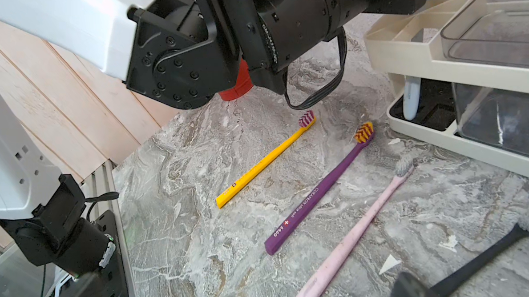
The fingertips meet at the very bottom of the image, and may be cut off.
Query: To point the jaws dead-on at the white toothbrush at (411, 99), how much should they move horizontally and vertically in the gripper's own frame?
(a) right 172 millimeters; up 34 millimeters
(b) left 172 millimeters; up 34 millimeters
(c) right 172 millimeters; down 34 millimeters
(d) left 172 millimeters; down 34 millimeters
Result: (c)
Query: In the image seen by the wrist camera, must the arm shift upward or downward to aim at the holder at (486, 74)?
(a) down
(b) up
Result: (b)
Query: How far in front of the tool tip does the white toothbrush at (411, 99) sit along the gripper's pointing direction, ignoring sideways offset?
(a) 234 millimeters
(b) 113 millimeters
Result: (a)
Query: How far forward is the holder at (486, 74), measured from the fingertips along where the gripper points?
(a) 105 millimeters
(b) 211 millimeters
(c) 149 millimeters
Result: (c)
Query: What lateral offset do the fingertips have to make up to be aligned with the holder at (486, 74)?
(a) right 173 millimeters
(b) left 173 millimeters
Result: (a)
